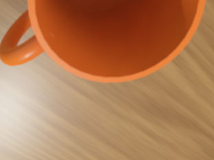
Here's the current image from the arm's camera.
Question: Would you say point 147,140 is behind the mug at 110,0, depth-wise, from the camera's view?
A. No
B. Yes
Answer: B

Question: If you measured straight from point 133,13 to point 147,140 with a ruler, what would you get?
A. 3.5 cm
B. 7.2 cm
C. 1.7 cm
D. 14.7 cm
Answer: D

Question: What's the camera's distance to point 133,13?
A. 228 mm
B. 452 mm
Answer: A

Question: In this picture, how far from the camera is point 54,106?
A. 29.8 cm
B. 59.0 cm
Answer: A

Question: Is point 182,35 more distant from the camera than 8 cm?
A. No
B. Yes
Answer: B

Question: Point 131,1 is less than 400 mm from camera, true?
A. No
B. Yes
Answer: B

